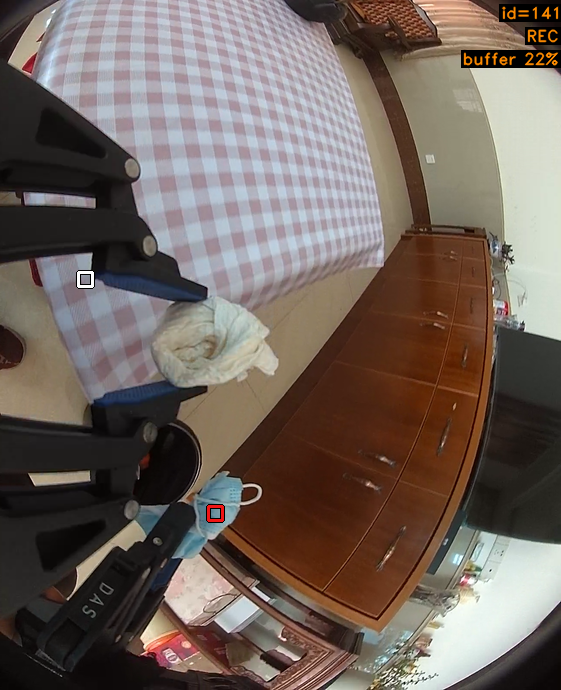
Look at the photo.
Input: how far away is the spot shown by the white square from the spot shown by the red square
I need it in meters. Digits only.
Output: 0.169
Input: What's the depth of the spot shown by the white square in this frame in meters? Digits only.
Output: 0.140
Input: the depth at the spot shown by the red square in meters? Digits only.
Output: 0.130
